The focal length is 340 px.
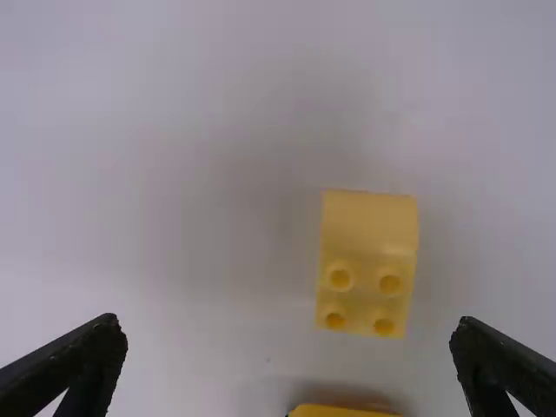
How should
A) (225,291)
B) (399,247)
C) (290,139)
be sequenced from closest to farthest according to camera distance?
(399,247) → (290,139) → (225,291)

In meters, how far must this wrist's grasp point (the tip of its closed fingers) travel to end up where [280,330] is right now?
0.056

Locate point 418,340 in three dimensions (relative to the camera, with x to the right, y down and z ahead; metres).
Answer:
(0.055, 0.053, 0.139)

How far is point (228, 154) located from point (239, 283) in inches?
2.15

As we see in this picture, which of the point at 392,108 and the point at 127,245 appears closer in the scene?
the point at 392,108

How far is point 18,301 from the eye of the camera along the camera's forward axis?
0.546ft

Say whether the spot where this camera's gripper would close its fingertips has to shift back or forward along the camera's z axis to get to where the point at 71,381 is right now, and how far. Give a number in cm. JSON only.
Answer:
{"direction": "back", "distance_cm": 2.2}

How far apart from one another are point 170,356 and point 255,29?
14.7 centimetres

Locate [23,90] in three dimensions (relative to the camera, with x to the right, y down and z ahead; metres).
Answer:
(-0.104, -0.048, 0.133)

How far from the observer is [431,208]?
123 millimetres

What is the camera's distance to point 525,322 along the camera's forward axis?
0.130 meters

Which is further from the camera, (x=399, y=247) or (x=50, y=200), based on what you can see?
(x=50, y=200)

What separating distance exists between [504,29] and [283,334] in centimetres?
13.7

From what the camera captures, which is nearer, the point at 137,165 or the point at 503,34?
the point at 503,34

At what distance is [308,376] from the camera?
15.3 centimetres

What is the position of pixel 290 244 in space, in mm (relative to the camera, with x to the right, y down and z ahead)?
(2, 13, 135)

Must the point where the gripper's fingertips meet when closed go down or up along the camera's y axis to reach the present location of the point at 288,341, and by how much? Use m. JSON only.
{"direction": "down", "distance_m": 0.023}

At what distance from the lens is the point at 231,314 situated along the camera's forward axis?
0.490 feet

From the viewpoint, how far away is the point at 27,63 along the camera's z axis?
0.425 feet

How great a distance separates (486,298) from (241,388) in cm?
11.6

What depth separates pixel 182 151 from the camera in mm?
131

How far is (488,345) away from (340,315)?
0.146ft

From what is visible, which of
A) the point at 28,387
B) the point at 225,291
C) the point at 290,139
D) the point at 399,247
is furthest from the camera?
the point at 225,291

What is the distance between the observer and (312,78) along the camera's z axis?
11.6 cm

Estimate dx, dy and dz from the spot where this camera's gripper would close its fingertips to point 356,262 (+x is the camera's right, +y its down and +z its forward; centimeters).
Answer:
(2.2, -1.9, 1.0)

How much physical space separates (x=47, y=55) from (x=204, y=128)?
67mm

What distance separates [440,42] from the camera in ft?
0.351
